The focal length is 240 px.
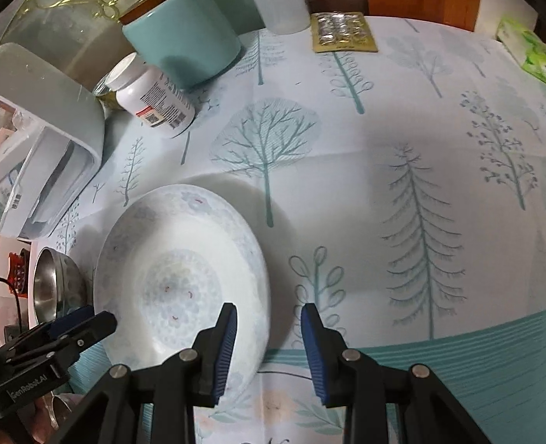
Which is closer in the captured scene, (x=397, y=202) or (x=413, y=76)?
(x=397, y=202)

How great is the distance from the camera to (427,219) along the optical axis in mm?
144

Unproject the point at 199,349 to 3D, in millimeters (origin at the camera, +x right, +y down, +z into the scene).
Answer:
(-28, 48, 77)

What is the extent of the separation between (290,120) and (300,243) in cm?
10.9

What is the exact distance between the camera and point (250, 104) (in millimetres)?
214

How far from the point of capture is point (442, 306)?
0.125 m

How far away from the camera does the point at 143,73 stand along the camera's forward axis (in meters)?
0.157

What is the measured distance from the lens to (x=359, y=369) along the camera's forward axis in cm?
6.2

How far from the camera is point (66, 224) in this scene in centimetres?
27.3

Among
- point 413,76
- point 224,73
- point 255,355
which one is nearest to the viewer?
point 255,355

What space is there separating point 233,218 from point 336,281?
81mm

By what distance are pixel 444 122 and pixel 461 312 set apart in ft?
0.513

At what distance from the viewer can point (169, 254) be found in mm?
193

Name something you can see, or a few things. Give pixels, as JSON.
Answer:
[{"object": "gold blister pack", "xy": [343, 32]}, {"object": "green tissue pack", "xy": [535, 54]}, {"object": "teal canister", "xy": [185, 30]}]

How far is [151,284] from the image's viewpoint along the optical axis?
191mm

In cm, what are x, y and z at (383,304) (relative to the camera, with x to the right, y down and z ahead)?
(7.4, 5.3, 13.8)

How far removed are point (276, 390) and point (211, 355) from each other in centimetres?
10.1

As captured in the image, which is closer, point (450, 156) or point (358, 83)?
point (450, 156)
